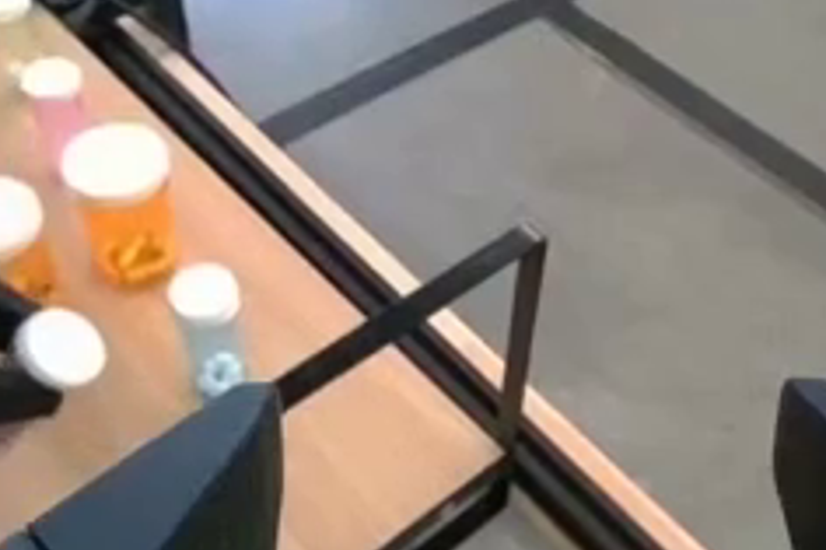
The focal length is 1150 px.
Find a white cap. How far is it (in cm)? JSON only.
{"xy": [117, 162], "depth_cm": 48.8}
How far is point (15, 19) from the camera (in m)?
0.659
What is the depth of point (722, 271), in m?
1.720
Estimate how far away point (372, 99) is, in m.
1.961
